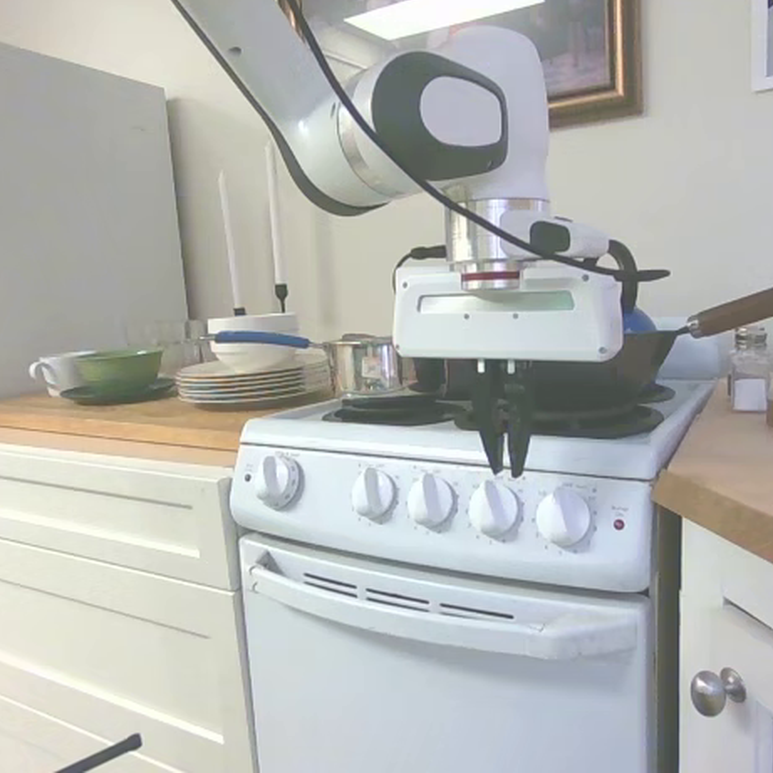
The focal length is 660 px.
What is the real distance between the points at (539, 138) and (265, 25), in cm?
21.7
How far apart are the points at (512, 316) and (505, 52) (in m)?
0.195
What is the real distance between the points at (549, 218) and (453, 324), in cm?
11.6
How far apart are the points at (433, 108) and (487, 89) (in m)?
0.047
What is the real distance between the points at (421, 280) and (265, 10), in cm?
23.1
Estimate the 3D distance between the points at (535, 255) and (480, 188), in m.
0.066
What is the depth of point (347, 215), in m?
0.563
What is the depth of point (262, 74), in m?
0.491
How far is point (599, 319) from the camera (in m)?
0.489
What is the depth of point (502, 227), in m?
0.500
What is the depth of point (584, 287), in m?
0.490
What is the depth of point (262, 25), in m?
0.482
